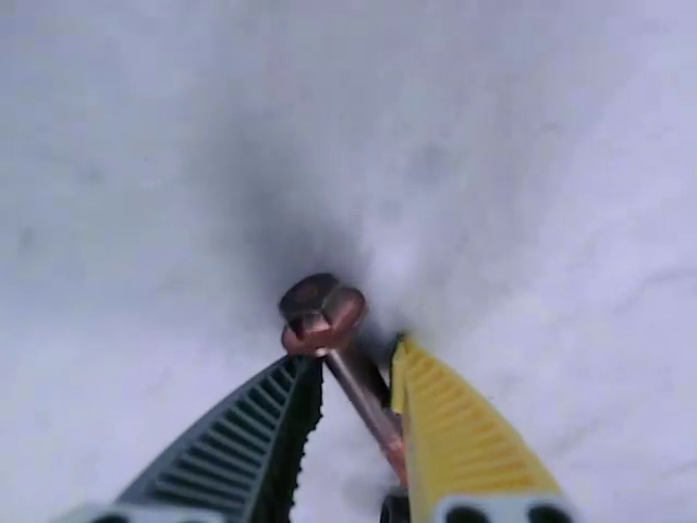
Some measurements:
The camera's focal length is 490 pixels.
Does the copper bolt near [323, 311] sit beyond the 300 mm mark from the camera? no
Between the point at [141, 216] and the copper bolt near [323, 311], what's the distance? 48 mm
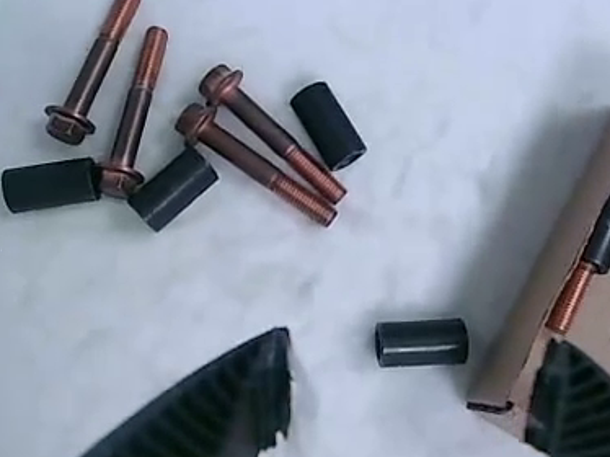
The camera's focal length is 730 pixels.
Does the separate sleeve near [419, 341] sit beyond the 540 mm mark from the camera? no
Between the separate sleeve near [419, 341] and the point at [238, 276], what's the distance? 77 mm
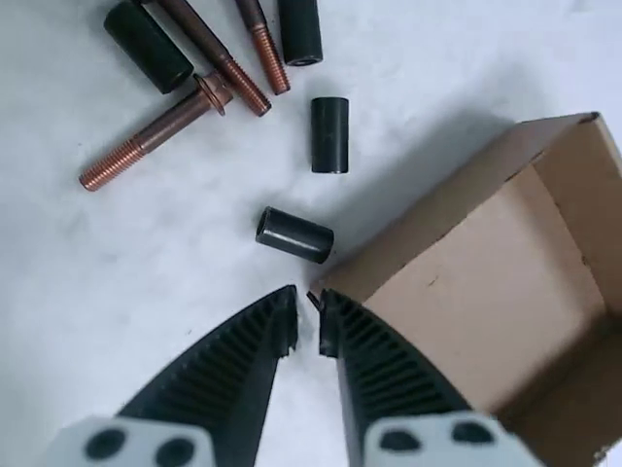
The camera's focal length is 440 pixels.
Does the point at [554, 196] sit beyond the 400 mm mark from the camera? no
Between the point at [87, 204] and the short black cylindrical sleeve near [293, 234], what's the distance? 90 mm
